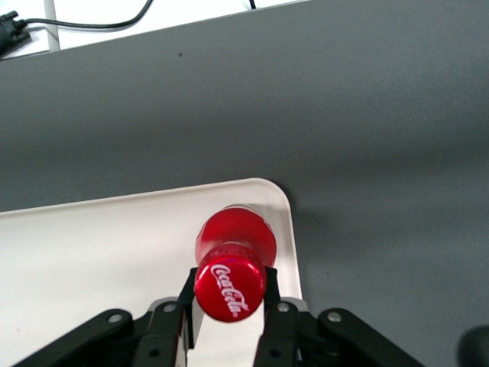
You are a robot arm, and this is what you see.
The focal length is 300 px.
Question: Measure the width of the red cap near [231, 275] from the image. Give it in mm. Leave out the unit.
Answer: 26

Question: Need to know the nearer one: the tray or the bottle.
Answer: bottle

